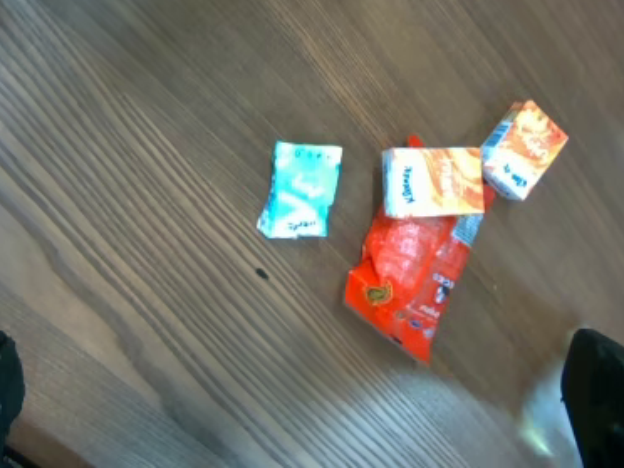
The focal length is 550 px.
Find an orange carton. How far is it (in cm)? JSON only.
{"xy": [524, 143], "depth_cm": 46.7}
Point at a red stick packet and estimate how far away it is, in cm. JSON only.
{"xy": [416, 249], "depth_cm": 43.1}
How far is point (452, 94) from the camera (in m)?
0.472
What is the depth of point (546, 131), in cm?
47.1
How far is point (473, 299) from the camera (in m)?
0.505
